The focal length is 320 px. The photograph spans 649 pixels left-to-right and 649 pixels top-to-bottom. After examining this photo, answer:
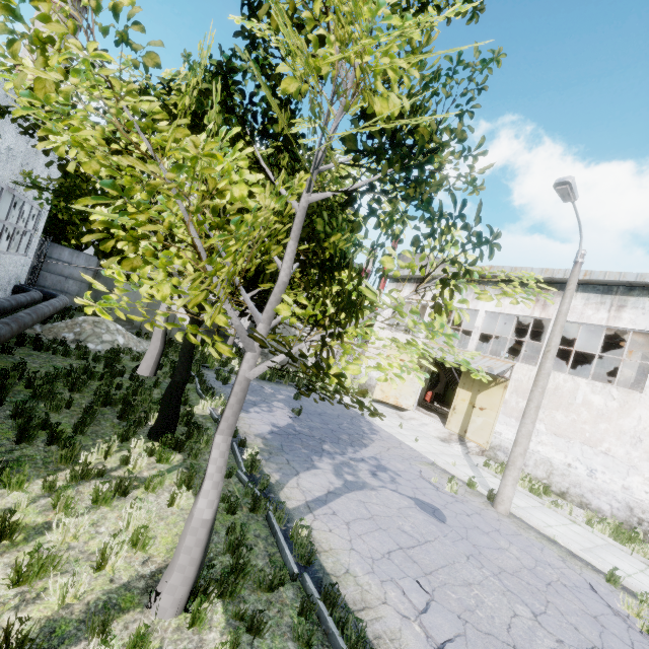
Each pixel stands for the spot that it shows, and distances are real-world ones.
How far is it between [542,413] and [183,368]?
16.6m

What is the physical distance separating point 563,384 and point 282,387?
14069 mm

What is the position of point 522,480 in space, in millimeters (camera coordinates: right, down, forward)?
(8782, 6896, 14375)

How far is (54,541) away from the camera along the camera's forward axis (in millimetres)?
4367

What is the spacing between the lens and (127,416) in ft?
27.3

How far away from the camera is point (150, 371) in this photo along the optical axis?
12594mm

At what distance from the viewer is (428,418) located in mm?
21516

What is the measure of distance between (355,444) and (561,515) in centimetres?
804

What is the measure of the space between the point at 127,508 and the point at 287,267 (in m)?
4.80

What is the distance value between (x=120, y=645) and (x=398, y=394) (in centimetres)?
2032

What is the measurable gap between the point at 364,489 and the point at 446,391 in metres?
26.8

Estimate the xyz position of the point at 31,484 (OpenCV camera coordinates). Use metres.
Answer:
(-4.72, 2.57, 5.23)

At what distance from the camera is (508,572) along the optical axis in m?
7.18

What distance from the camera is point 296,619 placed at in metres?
4.39

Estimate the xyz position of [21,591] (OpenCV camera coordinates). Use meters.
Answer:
(-3.38, 2.99, 3.63)

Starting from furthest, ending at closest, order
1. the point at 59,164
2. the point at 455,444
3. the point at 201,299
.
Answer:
the point at 455,444 → the point at 59,164 → the point at 201,299

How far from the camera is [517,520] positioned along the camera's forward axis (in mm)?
10258

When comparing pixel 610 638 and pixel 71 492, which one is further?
pixel 610 638

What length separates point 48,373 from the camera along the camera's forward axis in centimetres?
898

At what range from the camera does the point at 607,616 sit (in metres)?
6.77

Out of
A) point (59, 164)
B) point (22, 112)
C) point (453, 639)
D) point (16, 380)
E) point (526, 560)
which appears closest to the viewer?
point (22, 112)

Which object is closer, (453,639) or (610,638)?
(453,639)

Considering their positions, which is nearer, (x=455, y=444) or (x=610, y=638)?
(x=610, y=638)
